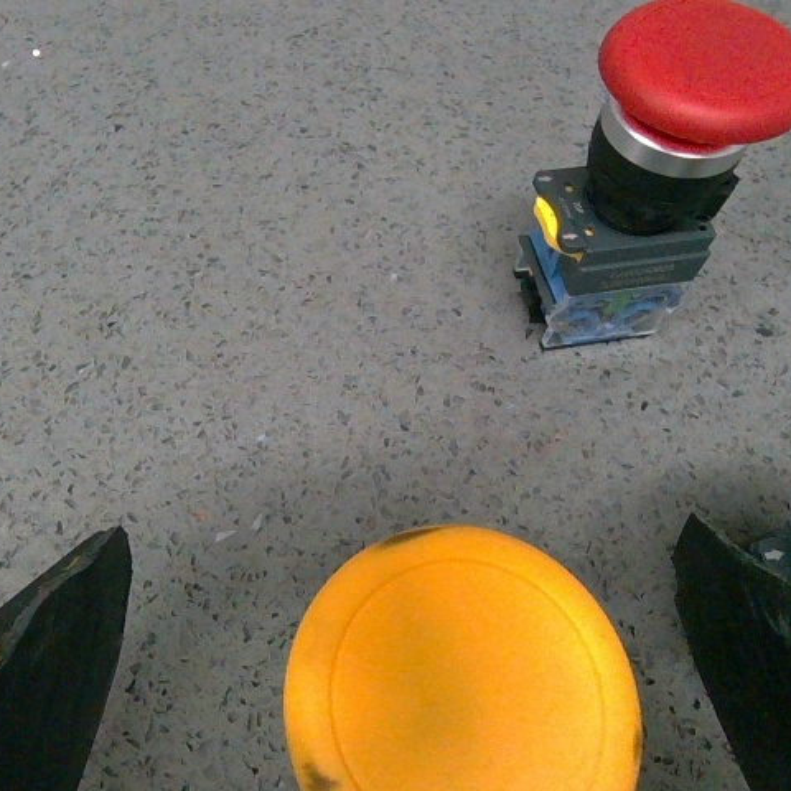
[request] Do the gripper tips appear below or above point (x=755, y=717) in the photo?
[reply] above
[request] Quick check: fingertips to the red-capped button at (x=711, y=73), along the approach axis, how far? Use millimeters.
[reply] 55
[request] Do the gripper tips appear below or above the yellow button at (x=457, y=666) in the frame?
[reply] above
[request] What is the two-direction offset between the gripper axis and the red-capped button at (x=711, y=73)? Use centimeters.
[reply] right by 6; up by 6
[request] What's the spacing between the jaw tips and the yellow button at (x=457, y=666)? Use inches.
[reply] 1
